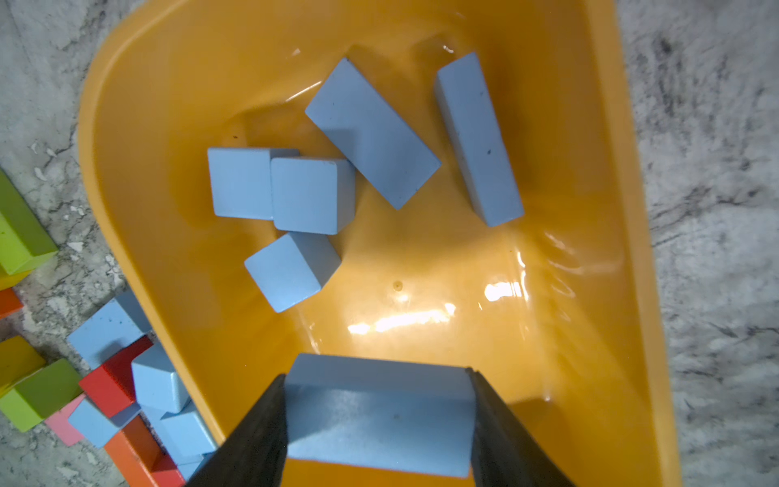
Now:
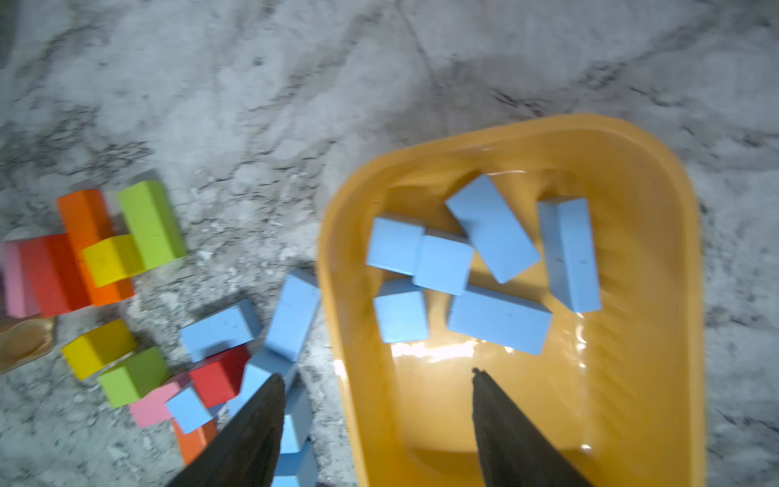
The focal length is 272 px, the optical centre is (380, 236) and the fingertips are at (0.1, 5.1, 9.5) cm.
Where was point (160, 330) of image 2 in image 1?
[61, 340]
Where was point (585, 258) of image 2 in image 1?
[490, 145]
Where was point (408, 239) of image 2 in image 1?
[252, 171]
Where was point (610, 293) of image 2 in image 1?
[539, 191]
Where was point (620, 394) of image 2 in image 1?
[571, 326]
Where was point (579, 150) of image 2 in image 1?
out of view
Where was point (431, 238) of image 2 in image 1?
[280, 162]
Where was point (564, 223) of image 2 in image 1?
[452, 99]
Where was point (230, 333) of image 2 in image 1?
[119, 331]
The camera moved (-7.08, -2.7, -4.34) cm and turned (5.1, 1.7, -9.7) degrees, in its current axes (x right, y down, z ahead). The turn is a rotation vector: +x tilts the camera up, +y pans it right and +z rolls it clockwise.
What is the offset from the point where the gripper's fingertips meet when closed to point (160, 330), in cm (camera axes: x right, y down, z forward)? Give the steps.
In image 1: (61, 340)
Lens distortion: small
Corrected for the turn = (61, 340) rotated by (-5.1, -1.7, 9.7) degrees = (15, 312)
Shift in x = 15 - 160 = -145 px
Pixels from centre = 15 - 380 = -365 px
Depth = (focal length * move right - pixels from centre * move ahead) / shift = (272 * (-7.08) - (-365) * (-4.34)) / (-145) = (-1925.76 - 1584.1) / (-145) = -3509.86 / (-145) = 24.2 cm
Right of the camera: about -19.6 cm
Down from the camera: about 7.8 cm
From the fingertips = (right, down, depth) - fingertips = (-19.6, 7.8, 24.2) - (0.1, 5.1, 9.5) = (-19.7, 2.7, 14.7) cm
Between the fingers? no
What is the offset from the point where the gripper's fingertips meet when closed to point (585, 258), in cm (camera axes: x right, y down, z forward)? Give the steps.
In image 1: (490, 145)
Lens distortion: small
Corrected for the turn = (490, 145) rotated by (-5.1, -1.7, 9.7) degrees = (490, 190)
Shift in x = 490 - 585 = -95 px
Pixels from centre = 490 - 380 = 110 px
Depth = (focal length * move right - pixels from centre * move ahead) / shift = (272 * (-7.08) - 110 * (-4.34)) / (-95) = (-1925.76 - (-477.4)) / (-95) = -1448.36 / (-95) = 15.2 cm
Right of the camera = (x - centre x) * depth / focal length = (585 - 380) * 15.2 / 272 = 11.5 cm
Down from the camera = (y - centre y) * depth / focal length = (258 - 236) * 15.2 / 272 = 1.2 cm
From the fingertips = (right, down, depth) - fingertips = (11.5, 1.2, 15.2) - (0.1, 5.1, 9.5) = (11.4, -3.9, 5.7) cm
Between the fingers? no
